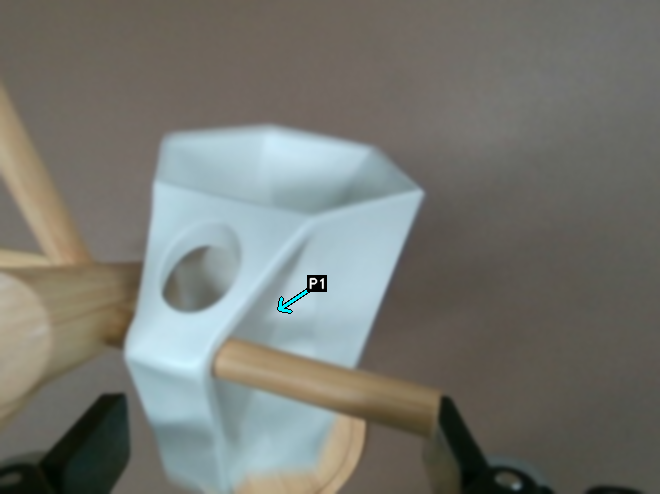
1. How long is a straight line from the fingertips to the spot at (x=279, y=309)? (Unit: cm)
Measured at the fingertips, my distance to the spot at (x=279, y=309) is 5.3 centimetres.
